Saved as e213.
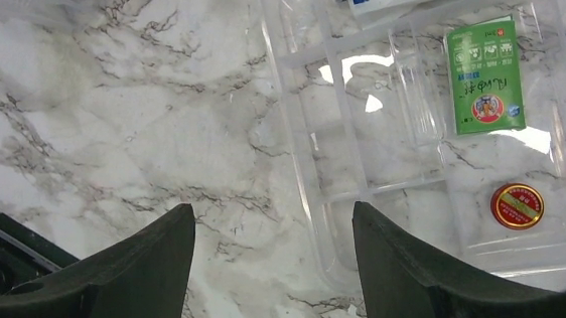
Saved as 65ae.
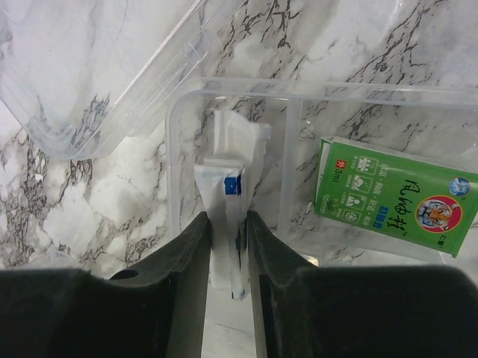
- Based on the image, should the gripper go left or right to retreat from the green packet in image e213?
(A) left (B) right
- (A) left
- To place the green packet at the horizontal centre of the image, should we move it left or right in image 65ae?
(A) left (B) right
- (A) left
